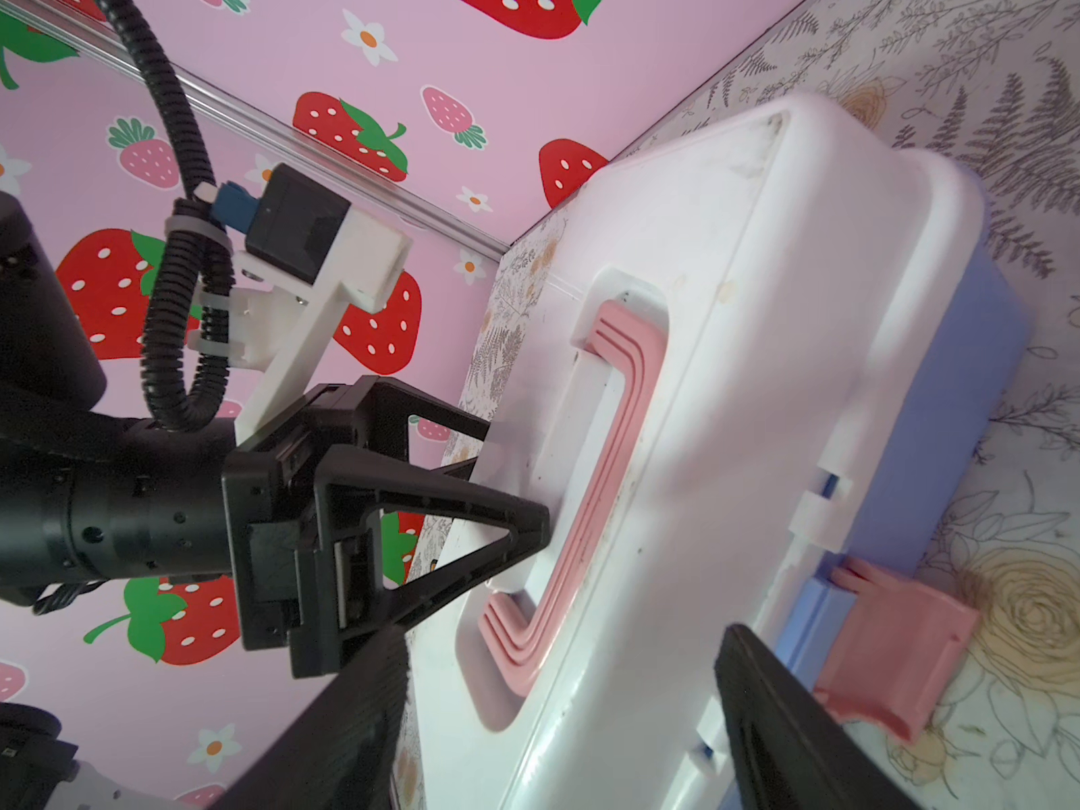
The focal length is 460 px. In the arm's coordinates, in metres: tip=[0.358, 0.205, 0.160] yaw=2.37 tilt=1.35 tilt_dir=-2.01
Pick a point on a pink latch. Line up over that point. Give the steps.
Pink latch: at (896, 653)
Where the gripper would land: (874, 705)
Error right in the picture ≈ 0.012 m
Error up in the picture ≈ 0.012 m
Picture right, in the arm's axes = (cos(yaw), sin(yaw)) = (cos(2.37), sin(2.37)) = (-0.717, 0.697)
Picture up, in the arm's axes = (-sin(yaw), cos(yaw)) = (-0.697, -0.717)
Move = error right × picture right + error up × picture up = 0.012 × (-0.717, 0.697) + 0.012 × (-0.697, -0.717) = (-0.017, 0.000) m
Target = tip + move = (0.358, 0.205) + (-0.017, 0.000) = (0.341, 0.205) m
Length of the move = √((-0.017)² + 0.000²) = 0.017 m
Lined up to begin with (within 0.02 m)? 0.017 < 0.02, so yes
